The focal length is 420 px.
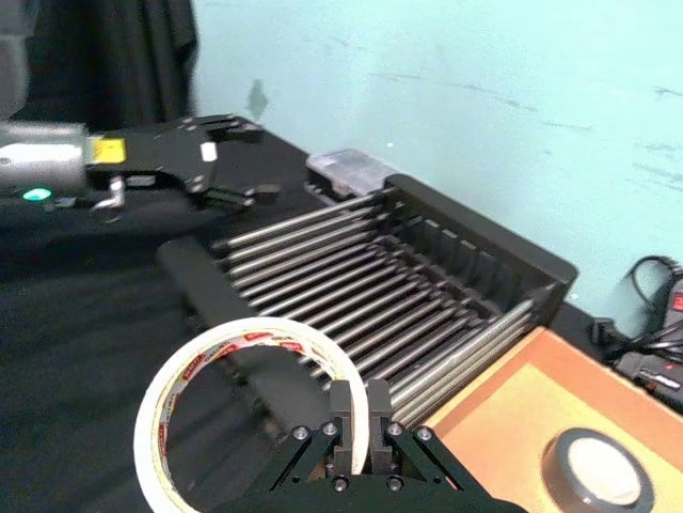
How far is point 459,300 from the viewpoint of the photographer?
1.365ft

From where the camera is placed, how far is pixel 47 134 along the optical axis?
1.026 ft

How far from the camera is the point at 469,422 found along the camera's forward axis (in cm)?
32.1

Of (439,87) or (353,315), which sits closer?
(353,315)

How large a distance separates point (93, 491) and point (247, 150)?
0.565 meters

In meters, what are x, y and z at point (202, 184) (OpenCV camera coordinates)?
(-0.116, -0.064, 0.342)

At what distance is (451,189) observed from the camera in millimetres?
529

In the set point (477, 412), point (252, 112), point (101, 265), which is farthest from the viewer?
point (252, 112)

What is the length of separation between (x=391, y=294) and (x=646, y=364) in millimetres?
225

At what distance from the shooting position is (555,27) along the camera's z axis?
38.0 centimetres

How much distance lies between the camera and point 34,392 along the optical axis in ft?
1.015

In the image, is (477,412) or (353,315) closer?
(477,412)

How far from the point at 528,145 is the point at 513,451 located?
0.297 meters

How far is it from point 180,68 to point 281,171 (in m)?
0.513

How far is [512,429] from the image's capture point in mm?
321

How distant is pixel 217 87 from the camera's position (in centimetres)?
92.0

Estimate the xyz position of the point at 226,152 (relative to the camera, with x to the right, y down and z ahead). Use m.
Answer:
(-0.197, -0.185, 0.704)

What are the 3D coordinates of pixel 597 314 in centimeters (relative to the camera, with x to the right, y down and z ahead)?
(26.5, 5.4, 43.7)

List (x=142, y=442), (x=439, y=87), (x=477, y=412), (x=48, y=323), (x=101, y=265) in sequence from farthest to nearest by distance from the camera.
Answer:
(x=439, y=87) → (x=101, y=265) → (x=48, y=323) → (x=477, y=412) → (x=142, y=442)

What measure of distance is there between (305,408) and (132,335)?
0.218 metres

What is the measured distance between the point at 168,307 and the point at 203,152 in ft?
0.487

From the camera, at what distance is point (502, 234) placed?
387mm
